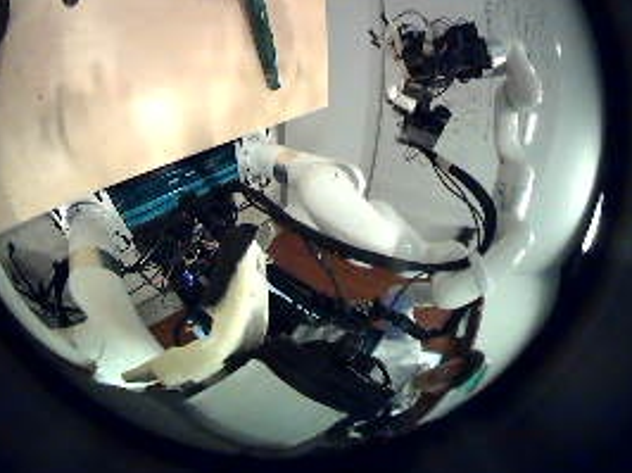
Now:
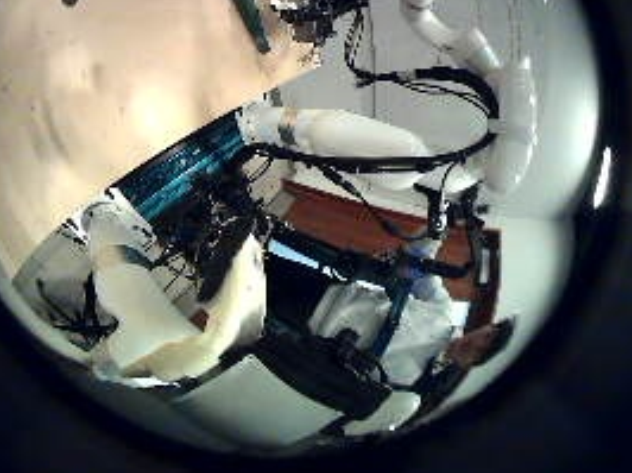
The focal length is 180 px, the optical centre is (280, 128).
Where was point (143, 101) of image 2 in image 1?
[148, 116]
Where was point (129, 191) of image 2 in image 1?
[117, 197]
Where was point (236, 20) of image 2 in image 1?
[251, 53]
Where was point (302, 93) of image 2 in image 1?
[305, 131]
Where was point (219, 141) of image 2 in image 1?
[214, 167]
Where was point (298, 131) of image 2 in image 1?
[291, 176]
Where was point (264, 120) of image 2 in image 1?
[262, 156]
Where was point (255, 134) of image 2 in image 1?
[250, 166]
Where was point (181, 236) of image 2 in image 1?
[160, 249]
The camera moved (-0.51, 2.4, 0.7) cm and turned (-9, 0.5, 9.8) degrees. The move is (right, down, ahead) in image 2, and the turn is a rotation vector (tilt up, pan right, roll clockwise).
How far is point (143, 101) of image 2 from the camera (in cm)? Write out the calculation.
Same point in image 1: (148, 116)
Lens distortion: too large to triangulate
Depth ≈ 25.7 cm
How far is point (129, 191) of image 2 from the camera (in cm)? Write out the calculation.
Same point in image 1: (117, 197)
Lens distortion: too large to triangulate
Depth ≈ 28.0 cm
